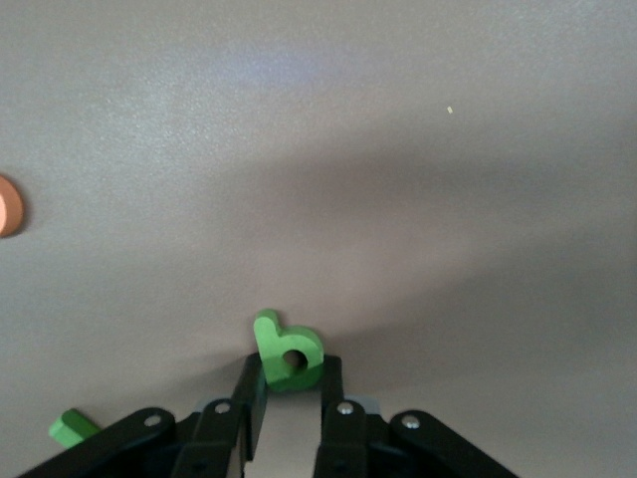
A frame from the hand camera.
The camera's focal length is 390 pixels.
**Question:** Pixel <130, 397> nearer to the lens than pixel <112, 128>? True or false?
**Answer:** false

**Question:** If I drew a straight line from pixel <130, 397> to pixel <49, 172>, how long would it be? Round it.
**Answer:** ~10 cm

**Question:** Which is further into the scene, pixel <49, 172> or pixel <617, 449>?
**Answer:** pixel <617, 449>

